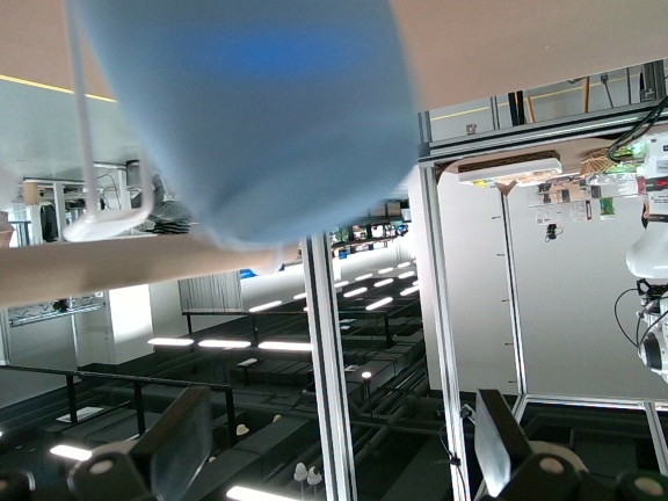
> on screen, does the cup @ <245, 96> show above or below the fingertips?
above
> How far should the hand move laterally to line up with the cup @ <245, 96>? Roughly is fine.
2 cm to the left
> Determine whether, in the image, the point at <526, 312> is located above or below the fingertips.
above
